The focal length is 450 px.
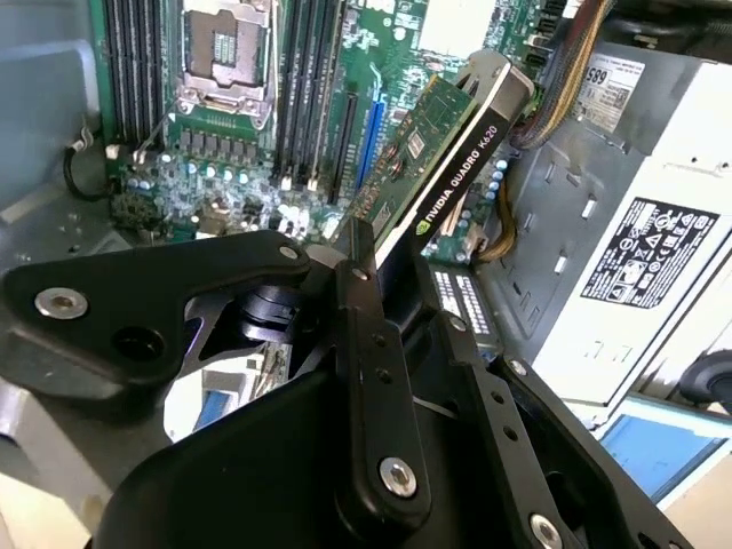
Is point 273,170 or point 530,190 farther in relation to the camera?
point 273,170

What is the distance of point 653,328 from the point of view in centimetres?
27.8

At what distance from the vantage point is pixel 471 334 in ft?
0.394

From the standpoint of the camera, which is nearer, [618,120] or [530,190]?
[618,120]

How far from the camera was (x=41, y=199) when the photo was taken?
29.1 centimetres

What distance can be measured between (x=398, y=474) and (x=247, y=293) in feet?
0.171

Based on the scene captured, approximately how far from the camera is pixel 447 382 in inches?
3.96

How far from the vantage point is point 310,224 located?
0.396 m

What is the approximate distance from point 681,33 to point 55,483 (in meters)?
0.348

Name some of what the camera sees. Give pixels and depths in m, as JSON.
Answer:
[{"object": "gpu", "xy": [440, 150], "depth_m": 0.135}]

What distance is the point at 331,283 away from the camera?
116mm

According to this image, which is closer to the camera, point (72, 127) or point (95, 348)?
point (95, 348)

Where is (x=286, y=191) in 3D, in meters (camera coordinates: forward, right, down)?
(0.379, -0.066, -0.069)

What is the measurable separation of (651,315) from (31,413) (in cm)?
30.5

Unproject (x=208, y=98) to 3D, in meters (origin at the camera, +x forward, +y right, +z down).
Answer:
(0.339, -0.117, -0.132)

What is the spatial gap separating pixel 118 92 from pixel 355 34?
0.180 m

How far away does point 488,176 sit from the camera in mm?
373

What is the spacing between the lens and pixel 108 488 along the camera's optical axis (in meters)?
0.056
